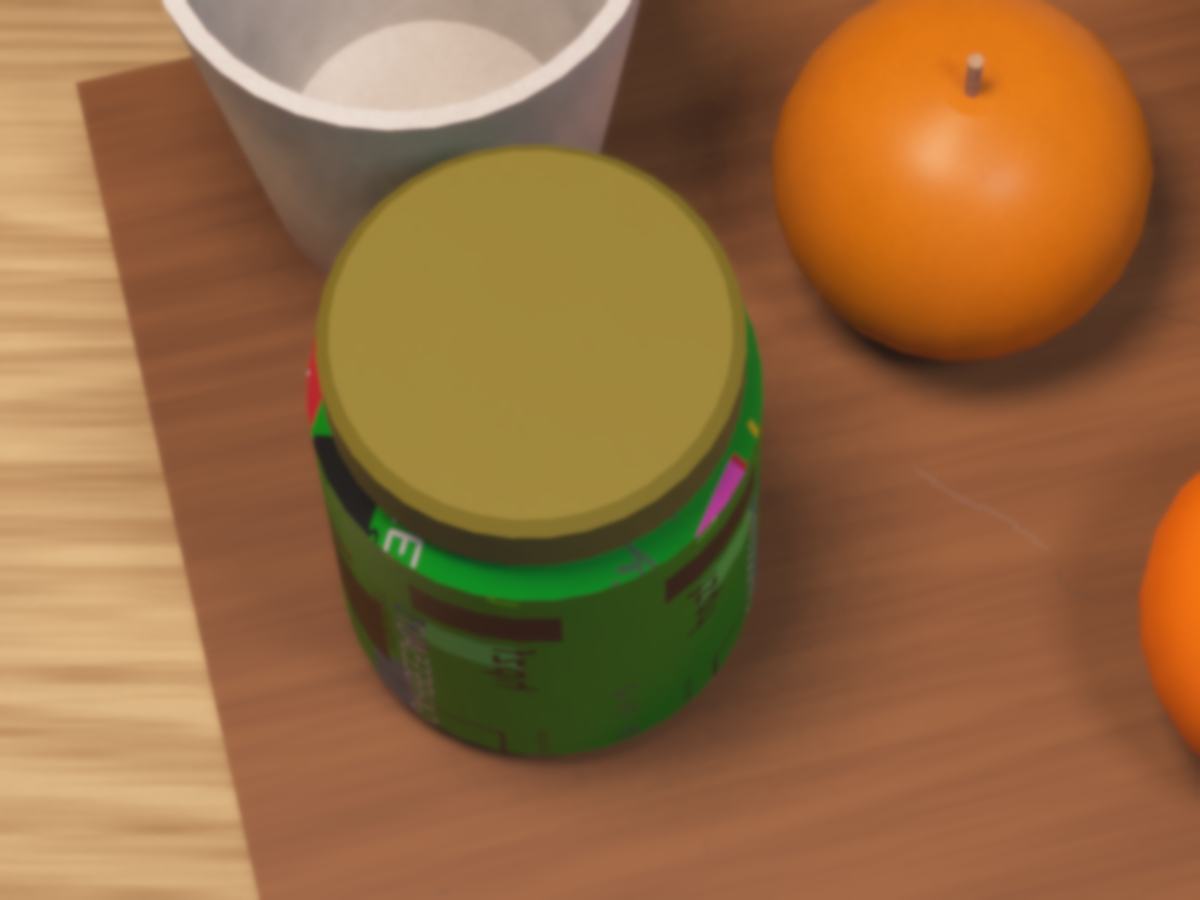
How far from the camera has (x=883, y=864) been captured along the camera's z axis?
0.697 metres

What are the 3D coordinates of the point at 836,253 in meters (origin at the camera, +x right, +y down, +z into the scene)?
(0.038, -0.031, 0.695)

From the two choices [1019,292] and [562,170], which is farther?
[1019,292]

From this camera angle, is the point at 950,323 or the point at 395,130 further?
the point at 950,323

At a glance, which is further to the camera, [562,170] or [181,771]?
[181,771]

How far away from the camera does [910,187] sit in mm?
685

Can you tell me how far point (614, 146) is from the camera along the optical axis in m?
0.747

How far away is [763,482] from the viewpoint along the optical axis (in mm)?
723

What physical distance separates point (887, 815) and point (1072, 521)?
2.36 inches

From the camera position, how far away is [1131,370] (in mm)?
730

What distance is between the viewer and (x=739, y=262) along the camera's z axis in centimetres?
73.9

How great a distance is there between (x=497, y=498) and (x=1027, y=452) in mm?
136

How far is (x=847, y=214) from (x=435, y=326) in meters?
0.090

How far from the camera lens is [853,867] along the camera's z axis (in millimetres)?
697

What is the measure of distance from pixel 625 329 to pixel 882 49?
0.295 feet

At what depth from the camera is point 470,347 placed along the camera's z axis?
62.8 cm

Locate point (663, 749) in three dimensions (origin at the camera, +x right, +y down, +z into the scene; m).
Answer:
(0.010, 0.049, 0.705)

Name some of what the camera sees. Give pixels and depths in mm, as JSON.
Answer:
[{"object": "jar", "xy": [539, 447], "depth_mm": 622}]
